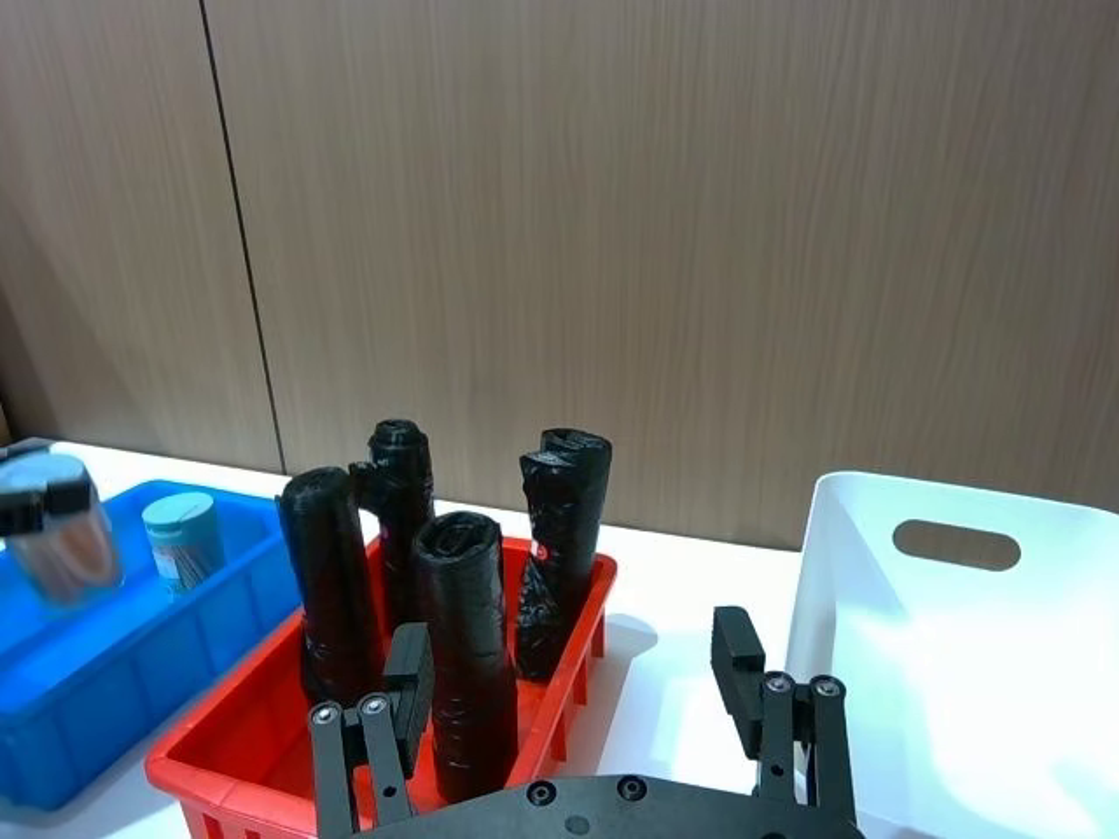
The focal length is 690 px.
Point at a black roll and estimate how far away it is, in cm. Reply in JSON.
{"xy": [340, 656], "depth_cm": 39.4}
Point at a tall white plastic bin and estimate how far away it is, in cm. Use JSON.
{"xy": [981, 673], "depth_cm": 46.4}
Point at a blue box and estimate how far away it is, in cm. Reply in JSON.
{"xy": [95, 673], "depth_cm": 37.6}
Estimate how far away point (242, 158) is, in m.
0.646
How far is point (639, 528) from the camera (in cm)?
65.7
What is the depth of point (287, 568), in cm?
52.0
